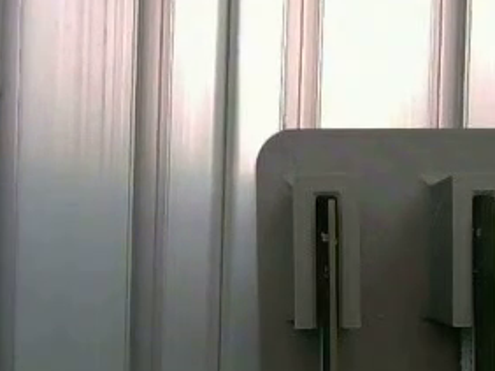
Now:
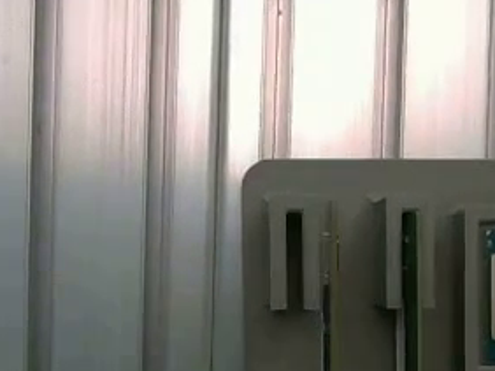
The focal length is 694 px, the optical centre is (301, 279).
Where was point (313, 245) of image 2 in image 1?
[353, 241]
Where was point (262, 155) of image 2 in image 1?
[283, 125]
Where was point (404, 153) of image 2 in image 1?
[469, 122]
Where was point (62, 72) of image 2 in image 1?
[26, 21]
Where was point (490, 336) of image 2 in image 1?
out of view
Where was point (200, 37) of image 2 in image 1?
out of view
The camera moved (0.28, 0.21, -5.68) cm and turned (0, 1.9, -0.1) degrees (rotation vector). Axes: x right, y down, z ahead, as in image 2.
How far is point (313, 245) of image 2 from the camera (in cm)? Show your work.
Match in image 1: (353, 241)
Lens distortion: small
With the camera's turn undone = (353, 241) rotated by (0, -1.9, 0.1) degrees = (330, 241)
Disparity in x = 330 - 313 = 17 px
Pixels from centre = 330 - 301 = 29 px
Depth = (focal length * move right - pixels from centre * move ahead) / disparity = (694 * 0.28 - 29 * (-5.68)) / 17 = (194.32 - (-164.72)) / 17 = 359.04 / 17 = 21.1 cm
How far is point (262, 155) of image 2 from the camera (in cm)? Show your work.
Match in image 1: (283, 125)
Lens distortion: small
With the camera's turn undone = (283, 125) rotated by (0, -1.9, 0.1) degrees = (260, 125)
Disparity in y = 125 - 155 = -30 px
Pixels from centre = 125 - 279 = -154 px
Depth = (focal length * move down - pixels from centre * move ahead) / disparity = (694 * 0.21 - (-154) * (-5.68)) / (-30) = (145.74 - 874.72) / (-30) = -728.98 / (-30) = 24.3 cm
